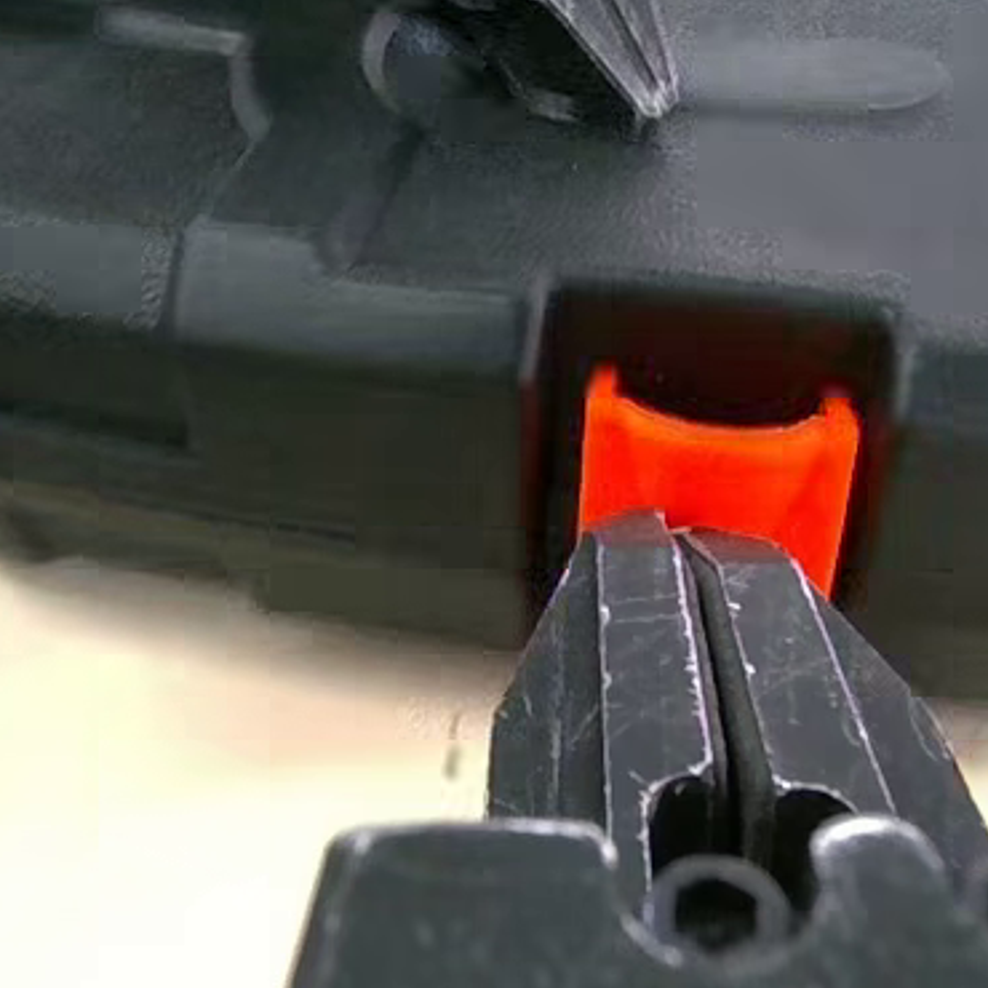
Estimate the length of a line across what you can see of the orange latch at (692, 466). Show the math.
Actual span ≈ 2.8 cm
Edge pixels: (584, 445), (851, 497)
Span in pixels = sqrt((851 - 584)^2 + (497 - 445)^2) = 272 px
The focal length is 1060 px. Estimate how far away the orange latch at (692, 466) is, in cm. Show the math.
Distance from the camera = focal length * actual span / span in pixels = 1060 * 2.8 / 272 = 10.9 cm
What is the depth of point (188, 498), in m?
0.128
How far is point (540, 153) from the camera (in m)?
0.129
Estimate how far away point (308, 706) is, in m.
0.146
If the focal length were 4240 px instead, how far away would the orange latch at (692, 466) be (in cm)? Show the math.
Distance from the camera = focal length * actual span / span in pixels = 4240 * 2.8 / 272 = 43.6 cm
